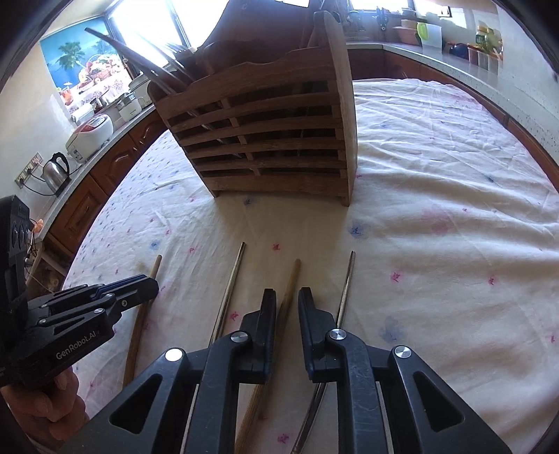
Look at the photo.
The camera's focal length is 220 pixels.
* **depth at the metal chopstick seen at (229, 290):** 14.4 centimeters
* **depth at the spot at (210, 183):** 19.9 centimeters
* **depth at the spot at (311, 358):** 6.9 centimeters
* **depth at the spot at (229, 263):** 15.8 centimeters
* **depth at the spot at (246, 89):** 10.6 centimeters
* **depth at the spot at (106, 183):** 80.0 centimeters
